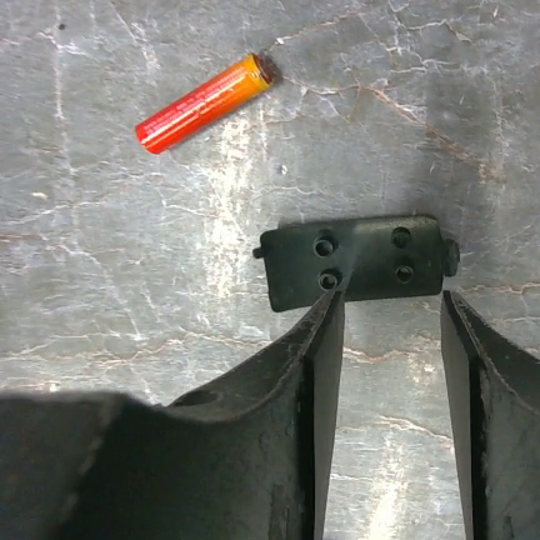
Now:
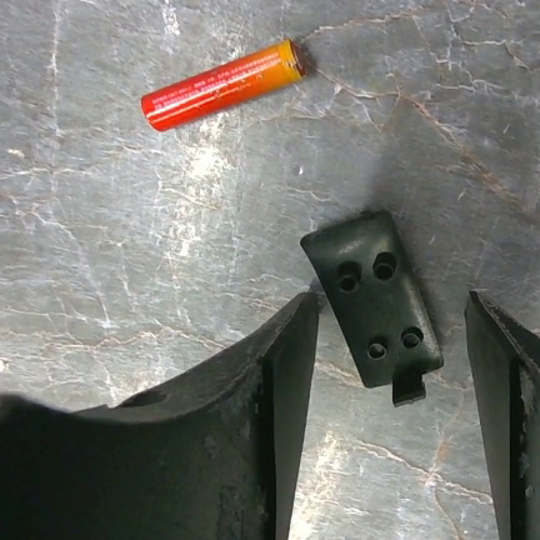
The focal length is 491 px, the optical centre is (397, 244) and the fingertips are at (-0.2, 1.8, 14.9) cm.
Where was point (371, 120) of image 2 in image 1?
[339, 113]
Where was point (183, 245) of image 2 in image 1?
[192, 254]
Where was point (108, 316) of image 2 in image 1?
[137, 330]
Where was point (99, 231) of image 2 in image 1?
[118, 253]
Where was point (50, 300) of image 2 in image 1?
[86, 322]
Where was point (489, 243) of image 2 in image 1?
[466, 208]
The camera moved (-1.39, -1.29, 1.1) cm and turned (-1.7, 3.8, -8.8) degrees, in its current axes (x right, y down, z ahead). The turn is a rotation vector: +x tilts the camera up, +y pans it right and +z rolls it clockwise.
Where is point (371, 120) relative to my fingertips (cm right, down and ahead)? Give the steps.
In image 1: (339, 113)
Lens distortion: small
Without the rotation = (339, 113) rotated by (1.7, -3.8, 8.8) degrees = (327, 86)
Shift in x = 327 − 371 = -44 px
Pixels from centre = 327 − 397 = -70 px
Depth = (focal length × move right − pixels from centre × move ahead) ÷ shift = (491 × (-1.39) − (-70) × 1.1) ÷ (-44) = (-682.49 − (-77)) ÷ (-44) = -605.49 ÷ (-44) = 13.8 cm
Right of the camera = (x − centre x) × depth ÷ focal length = (371 − 397) × 13.8 ÷ 491 = -0.7 cm
Down from the camera = (y − centre y) × depth ÷ focal length = (120 − 244) × 13.8 ÷ 491 = -3.5 cm
Offset = (right, down, depth) − fingertips = (-0.7, -3.5, 13.8) − (-0.2, 1.8, 14.9) = (-0.5, -5.3, -1.1) cm
Is that point where the fingertips would close? no
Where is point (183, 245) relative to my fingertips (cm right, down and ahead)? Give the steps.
In image 1: (192, 254)
Lens distortion: small
Without the rotation = (192, 254) rotated by (1.7, -3.8, 8.8) degrees = (155, 205)
Shift in y = 205 − 245 = -40 px
Pixels from centre = 205 − 244 = -39 px
Depth = (focal length × move down − pixels from centre × move ahead) ÷ shift = (491 × (-1.29) − (-39) × 1.1) ÷ (-40) = (-633.39 − (-42.9)) ÷ (-40) = -590.49 ÷ (-40) = 14.8 cm
Right of the camera = (x − centre x) × depth ÷ focal length = (183 − 397) × 14.8 ÷ 491 = -6.5 cm
Down from the camera = (y − centre y) × depth ÷ focal length = (245 − 244) × 14.8 ÷ 491 = 0.0 cm
Offset = (right, down, depth) − fingertips = (-6.5, 0.0, 14.8) − (-0.2, 1.8, 14.9) = (-6.3, -1.8, -0.1) cm
Is that point where the fingertips would close? no
